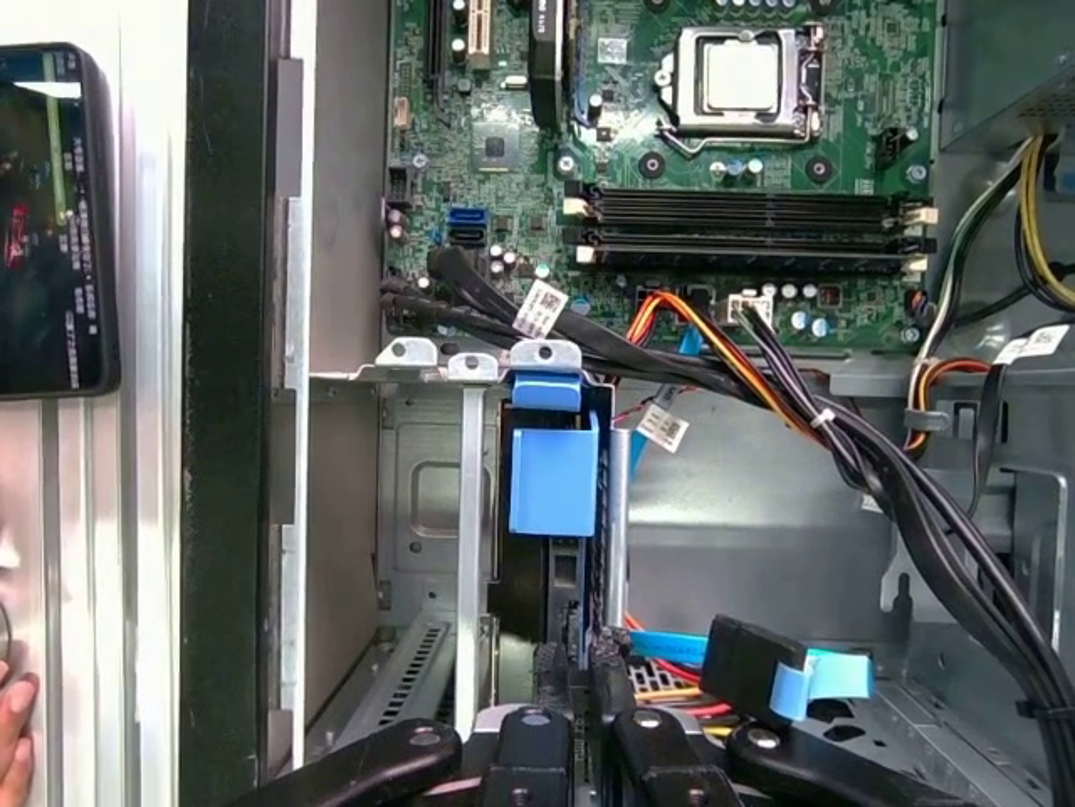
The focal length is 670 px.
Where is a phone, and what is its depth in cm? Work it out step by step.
Position in the image: (51, 221)
Opposite edges: (60, 44), (60, 395)
Size in the image = 395 - 44 = 351 px
Actual size ≈ 16.5 cm
Depth = focal length × actual size / size in the image = 670 × 16.5 / 351 = 31.5 cm
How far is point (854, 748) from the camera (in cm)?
24.4
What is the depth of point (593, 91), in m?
0.30
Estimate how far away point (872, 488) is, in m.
0.24
